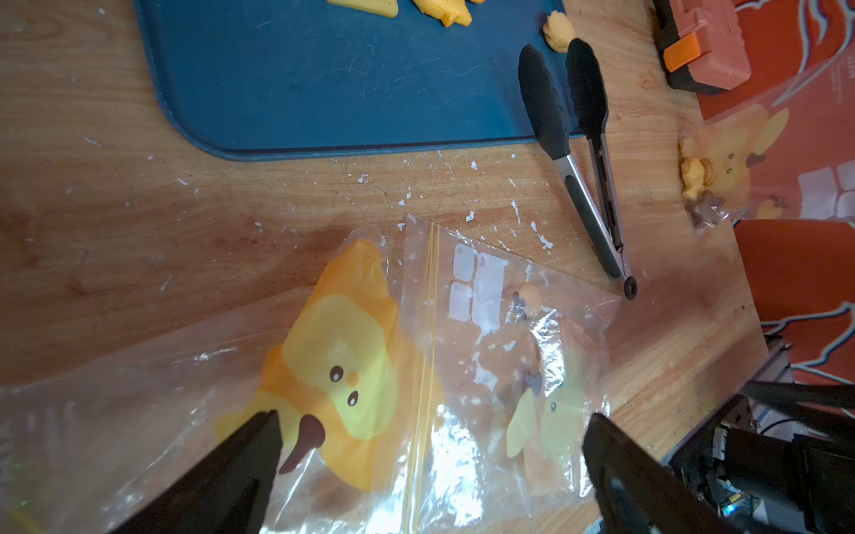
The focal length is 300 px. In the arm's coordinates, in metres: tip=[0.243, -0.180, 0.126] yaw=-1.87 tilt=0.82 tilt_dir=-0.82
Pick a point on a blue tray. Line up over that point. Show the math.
Blue tray: pixel (280, 78)
Going straight down, the gripper lands at: (368, 388)
Offset right in the picture ≈ -0.058 m
Offset up in the picture ≈ 0.175 m
Picture right, in the arm's axes = (cos(yaw), sin(yaw)) = (cos(-1.87), sin(-1.87)) = (-0.295, -0.956)
Picture up, in the arm's axes = (-sin(yaw), cos(yaw)) = (0.956, -0.295)
Move = offset right × picture right + offset up × picture up = -0.058 × (-0.295, -0.956) + 0.175 × (0.956, -0.295) = (0.184, 0.004) m
Target = tip + move = (0.243, -0.180) + (0.184, 0.004) = (0.427, -0.176) m
Length of the move = √(0.184² + 0.004²) = 0.184 m
Lined up before the move (within 0.02 m)? 0.184 ≥ 0.02, so no
